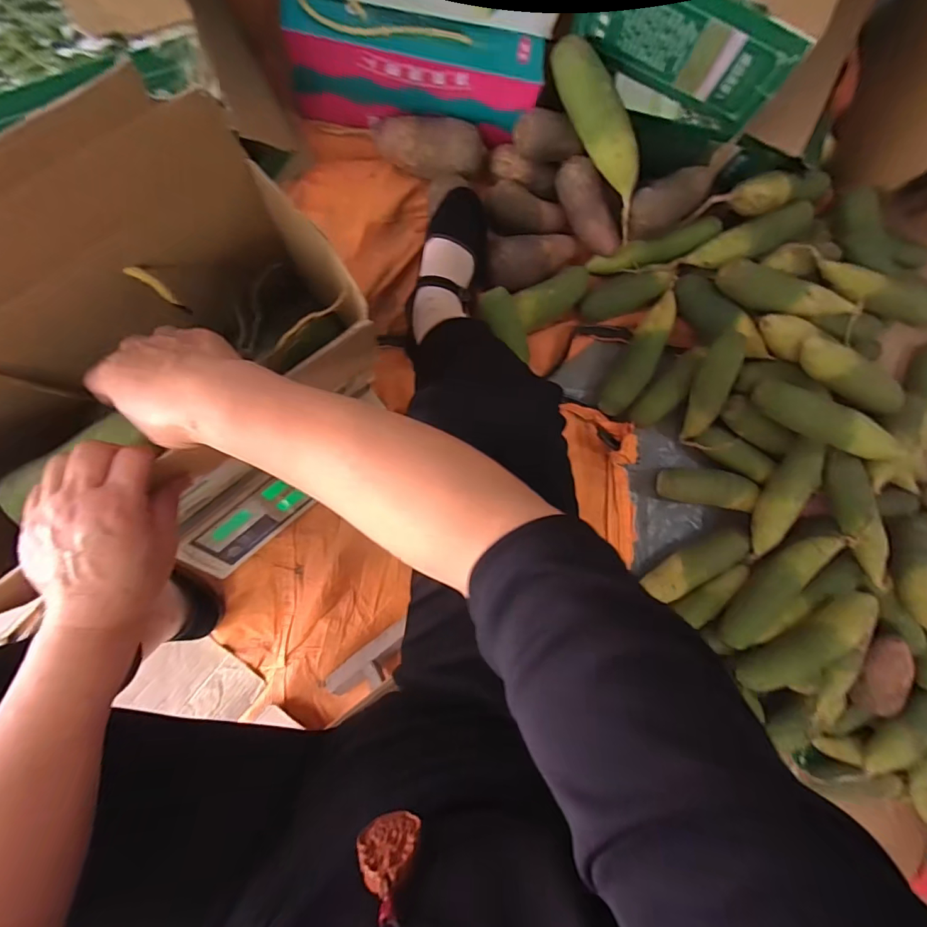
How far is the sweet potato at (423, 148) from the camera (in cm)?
66.5
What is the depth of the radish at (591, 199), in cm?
67.2
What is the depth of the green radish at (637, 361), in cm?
72.9
